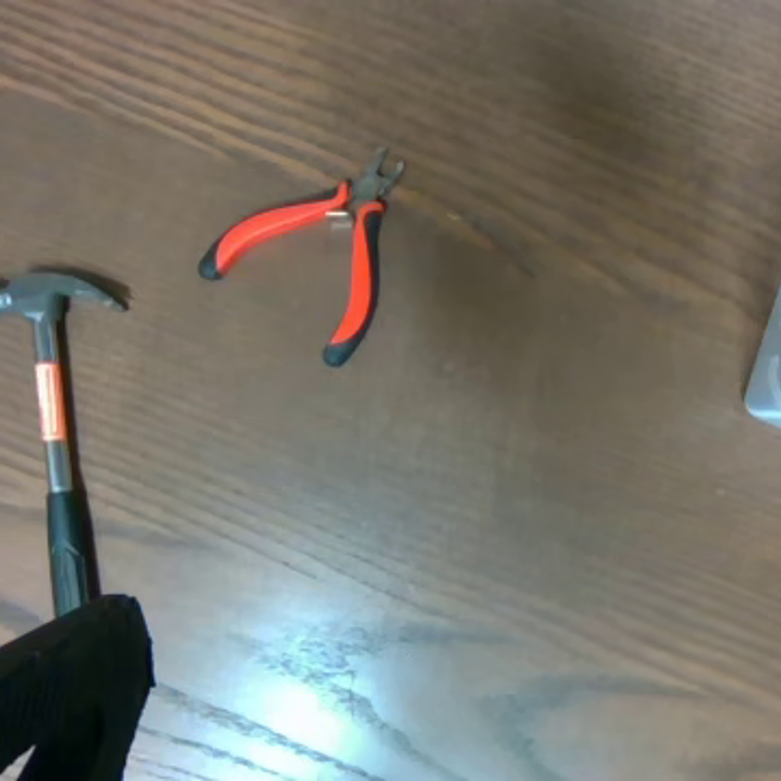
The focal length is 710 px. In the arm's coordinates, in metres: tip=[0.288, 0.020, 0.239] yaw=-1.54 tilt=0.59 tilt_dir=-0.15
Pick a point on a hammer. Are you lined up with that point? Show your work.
Hammer: pixel (35, 293)
Going straight down, the gripper lands at: (430, 522)
Offset right in the image ≈ -0.185 m
Offset up in the image ≈ 0.105 m
Image right, in the arm's axes = (cos(yaw), sin(yaw)) = (cos(-1.54), sin(-1.54)) = (0.031, -1.000)
Image up, in the arm's axes = (-sin(yaw), cos(yaw)) = (1.000, 0.031)
Move = offset right · image right + offset up · image up = -0.185 · (0.031, -1.000) + 0.105 · (1.000, 0.031) = (0.099, 0.188) m
Goal = tip + move = (0.288, 0.020) + (0.099, 0.188) = (0.387, 0.208) m
Distance to move = √(0.099² + 0.188²) = 0.212 m
Lined up (within 0.02 m)? 0.212 ≥ 0.02, so no
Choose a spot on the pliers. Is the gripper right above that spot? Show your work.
Pliers: pixel (352, 202)
Going straight down, the gripper lands at: (430, 522)
Offset right in the image ≈ -0.041 m
Offset up in the image ≈ 0.156 m
Image right, in the arm's axes = (cos(yaw), sin(yaw)) = (cos(-1.54), sin(-1.54)) = (0.031, -1.000)
Image up, in the arm's axes = (-sin(yaw), cos(yaw)) = (1.000, 0.031)
Move = offset right · image right + offset up · image up = -0.041 · (0.031, -1.000) + 0.156 · (1.000, 0.031) = (0.155, 0.046) m
Goal = tip + move = (0.288, 0.020) + (0.155, 0.046) = (0.443, 0.066) m
Distance to move = √(0.155² + 0.046²) = 0.162 m
Lined up (within 0.02 m)? 0.162 ≥ 0.02, so no
